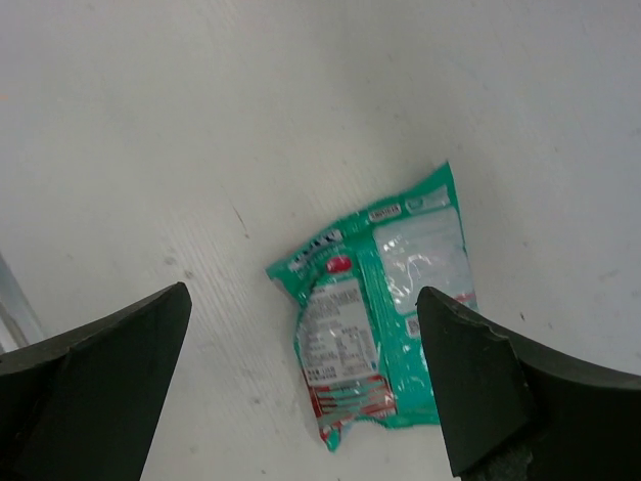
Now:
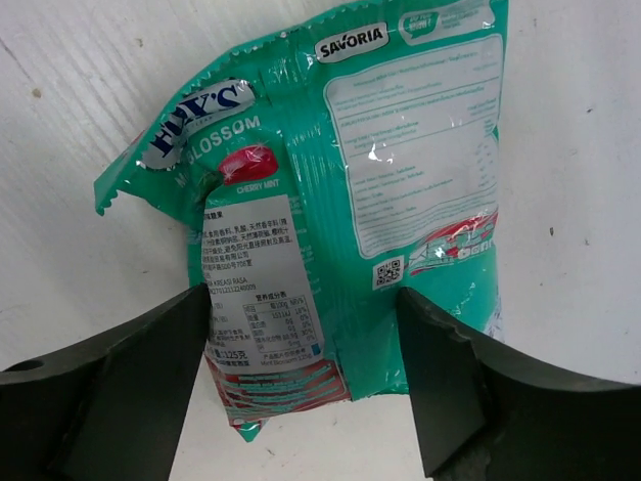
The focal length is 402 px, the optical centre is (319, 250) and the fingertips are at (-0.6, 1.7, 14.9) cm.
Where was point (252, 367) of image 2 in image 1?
[337, 378]
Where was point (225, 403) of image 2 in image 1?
[318, 416]
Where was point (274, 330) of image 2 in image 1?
[351, 350]
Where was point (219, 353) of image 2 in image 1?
[319, 372]
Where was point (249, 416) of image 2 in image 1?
[334, 419]
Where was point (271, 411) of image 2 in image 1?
[348, 412]
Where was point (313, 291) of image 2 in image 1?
[371, 328]
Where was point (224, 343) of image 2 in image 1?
[322, 363]
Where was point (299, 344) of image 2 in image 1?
[364, 360]
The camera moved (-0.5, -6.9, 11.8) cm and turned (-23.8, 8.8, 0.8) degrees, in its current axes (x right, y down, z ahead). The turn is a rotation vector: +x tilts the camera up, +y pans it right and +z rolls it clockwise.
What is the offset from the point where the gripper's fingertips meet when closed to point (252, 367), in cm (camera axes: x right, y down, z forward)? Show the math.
Same point in image 1: (337, 378)
Lens distortion: small
Without the rotation = (337, 378) rotated by (23.8, -8.8, -0.8) degrees = (275, 207)
Parallax in y = 207 - 367 = -160 px
Pixels from centre = 207 - 250 = -43 px
Depth = (focal length × move down - pixels from centre × move ahead) / parallax = (402 × (-6.9) - (-43) × 11.8) / (-160) = (-2773.8 - (-507.4)) / (-160) = -2266.4 / (-160) = 14.2 cm
Right of the camera = (x - centre x) × depth / focal length = (252 - 319) × 14.2 / 402 = -2.4 cm
Down from the camera = (y - centre y) × depth / focal length = (367 - 250) × 14.2 / 402 = 4.1 cm
From the fingertips = (right, down, depth) - fingertips = (-2.4, 4.1, 14.2) - (-0.6, 1.7, 14.9) = (-1.8, 2.4, -0.7) cm
Between the fingers? yes
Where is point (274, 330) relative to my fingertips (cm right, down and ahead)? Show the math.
Same point in image 1: (351, 350)
Lens distortion: small
Without the rotation = (351, 350) rotated by (23.8, -8.8, -0.8) degrees = (288, 180)
Parallax in y = 180 - 330 = -150 px
Pixels from centre = 180 - 250 = -70 px
Depth = (focal length × move down - pixels from centre × move ahead) / parallax = (402 × (-6.9) - (-70) × 11.8) / (-150) = (-2773.8 - (-826)) / (-150) = -1947.8 / (-150) = 13.0 cm
Right of the camera = (x - centre x) × depth / focal length = (274 - 319) × 13.0 / 402 = -1.5 cm
Down from the camera = (y - centre y) × depth / focal length = (330 - 250) × 13.0 / 402 = 2.6 cm
From the fingertips = (right, down, depth) - fingertips = (-1.5, 2.6, 13.0) - (-0.6, 1.7, 14.9) = (-0.9, 0.9, -1.9) cm
Between the fingers? maybe
